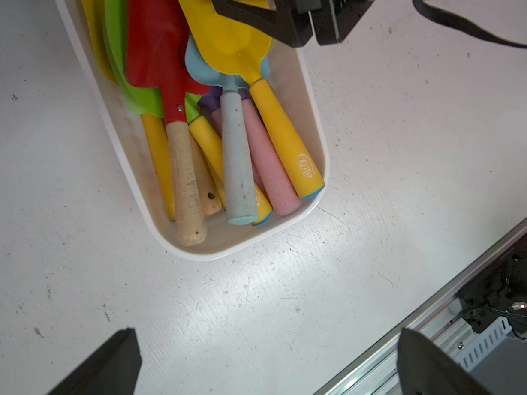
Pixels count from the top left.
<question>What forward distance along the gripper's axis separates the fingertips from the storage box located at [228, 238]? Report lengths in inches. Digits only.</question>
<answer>5.4</answer>
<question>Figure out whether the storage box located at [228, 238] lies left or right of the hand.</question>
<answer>left</answer>
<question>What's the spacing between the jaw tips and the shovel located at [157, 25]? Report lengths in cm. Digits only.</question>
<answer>21.9</answer>
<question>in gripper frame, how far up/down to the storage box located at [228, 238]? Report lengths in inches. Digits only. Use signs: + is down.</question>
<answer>2.4</answer>
